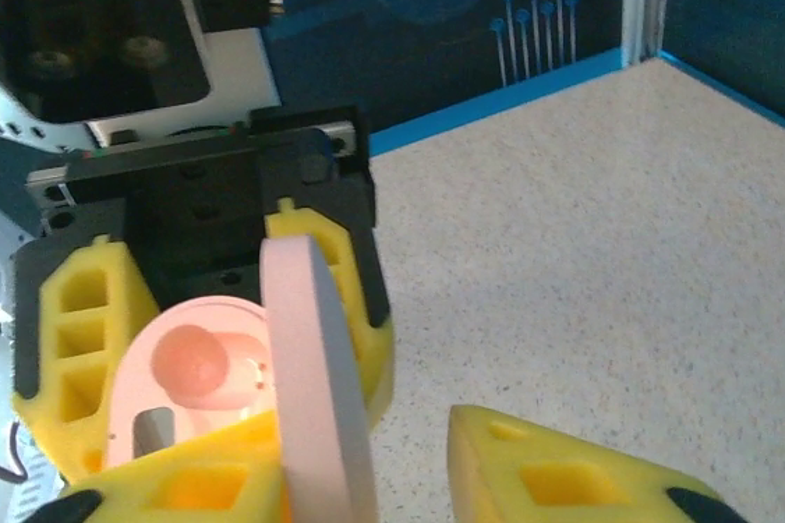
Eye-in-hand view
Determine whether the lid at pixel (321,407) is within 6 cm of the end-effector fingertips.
yes
